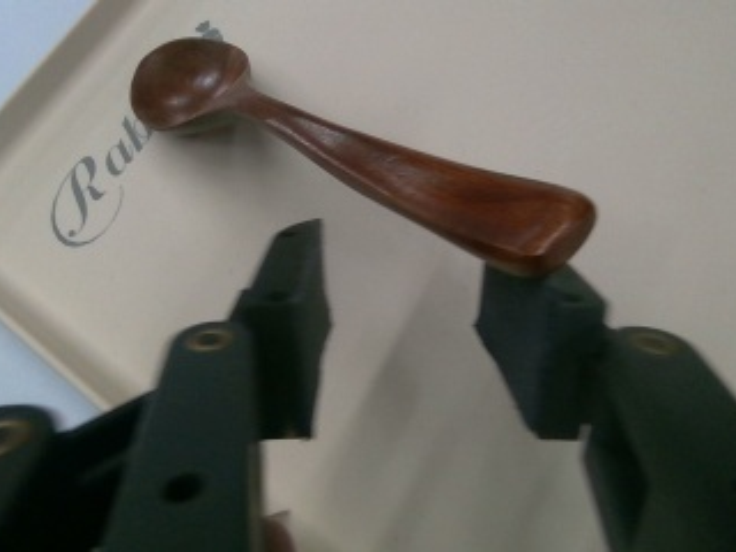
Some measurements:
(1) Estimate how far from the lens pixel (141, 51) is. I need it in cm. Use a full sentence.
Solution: In camera coordinates, pixel (141, 51) has a depth of 20.3 cm.
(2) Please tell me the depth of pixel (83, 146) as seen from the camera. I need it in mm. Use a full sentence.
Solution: From where the picture was taken, pixel (83, 146) is about 191 mm away.
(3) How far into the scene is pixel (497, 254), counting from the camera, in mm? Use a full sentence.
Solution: From the viewpoint of this photo, pixel (497, 254) is 83 mm away.
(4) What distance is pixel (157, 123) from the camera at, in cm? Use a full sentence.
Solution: Pixel (157, 123) lies at roughly 16.8 cm from the camera.
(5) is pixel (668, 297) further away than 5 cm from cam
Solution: yes
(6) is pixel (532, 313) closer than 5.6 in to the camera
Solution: yes
